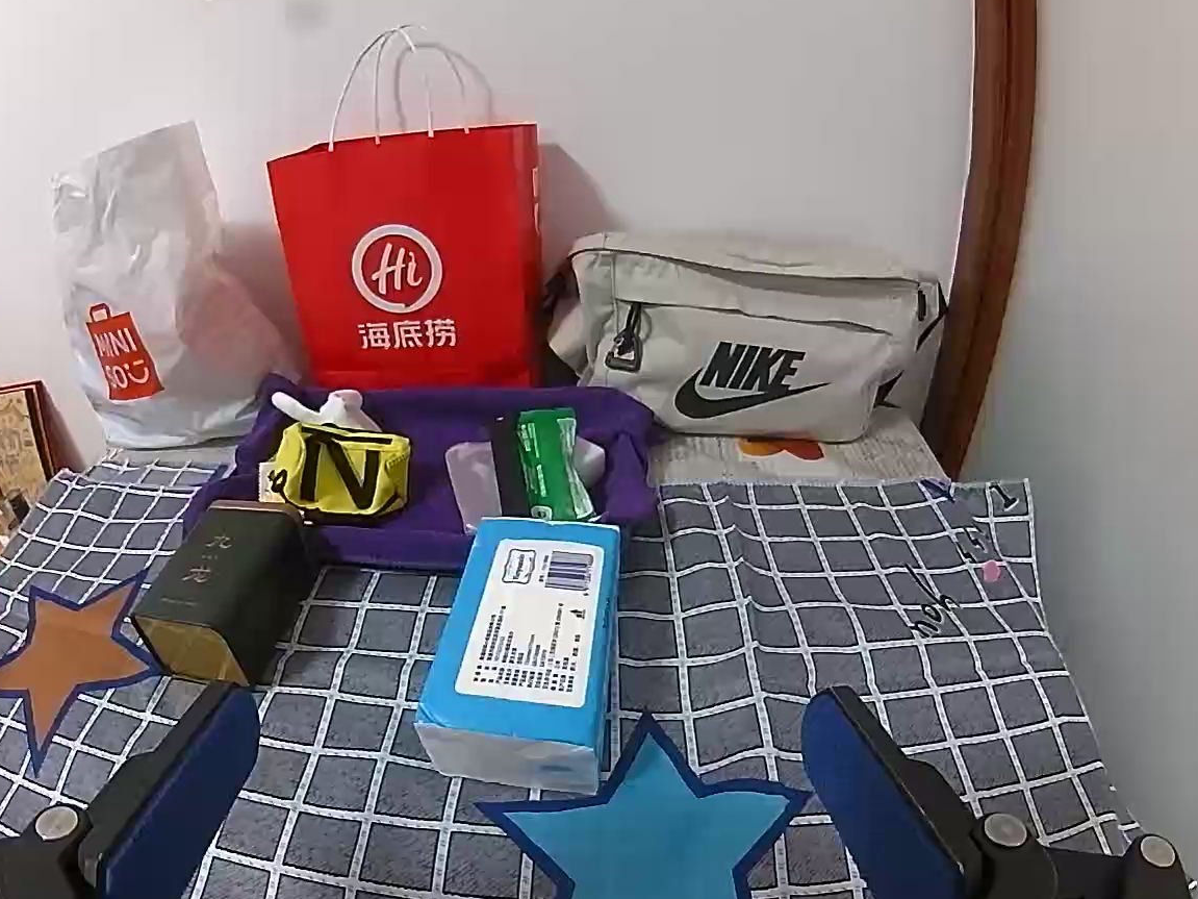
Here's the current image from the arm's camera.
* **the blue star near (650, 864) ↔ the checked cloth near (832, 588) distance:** 10 in
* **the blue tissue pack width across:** 4 in
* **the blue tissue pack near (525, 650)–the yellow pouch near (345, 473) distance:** 10 in
